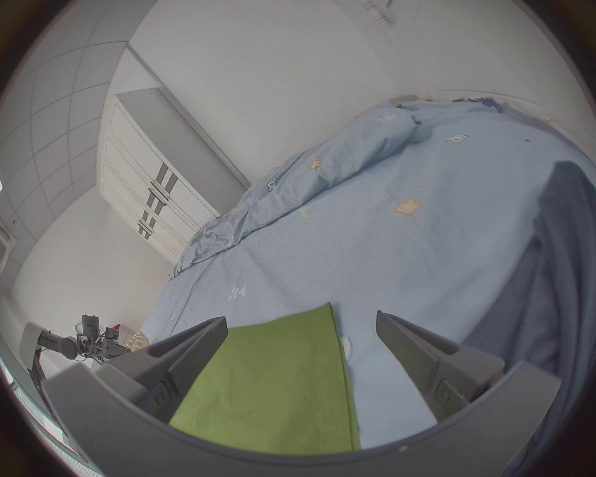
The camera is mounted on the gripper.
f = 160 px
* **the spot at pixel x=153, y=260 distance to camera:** 6 feet
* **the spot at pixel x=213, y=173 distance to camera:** 4 feet
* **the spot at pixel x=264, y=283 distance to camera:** 1 foot
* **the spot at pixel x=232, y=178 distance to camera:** 5 feet
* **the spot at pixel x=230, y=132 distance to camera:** 4 feet
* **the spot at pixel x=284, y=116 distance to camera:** 4 feet
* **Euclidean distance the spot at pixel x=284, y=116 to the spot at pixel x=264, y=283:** 4 feet
